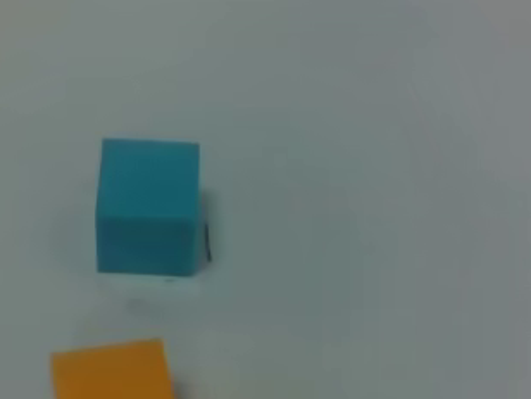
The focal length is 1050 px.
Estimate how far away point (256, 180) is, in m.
0.48
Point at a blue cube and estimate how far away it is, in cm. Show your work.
Position in the image: (149, 189)
Opposite edges: (144, 274), (151, 141)
Apparent size = √((151 - 144)² + (274 - 141)²) = 133 px
Physical size ≈ 5.5 cm
Distance = focal length × physical size / apparent size = 1050 × 5.5 / 133 = 43.4 cm
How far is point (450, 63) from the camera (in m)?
0.53
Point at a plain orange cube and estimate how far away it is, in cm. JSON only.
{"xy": [114, 389], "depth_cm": 36.7}
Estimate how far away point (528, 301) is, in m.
0.45
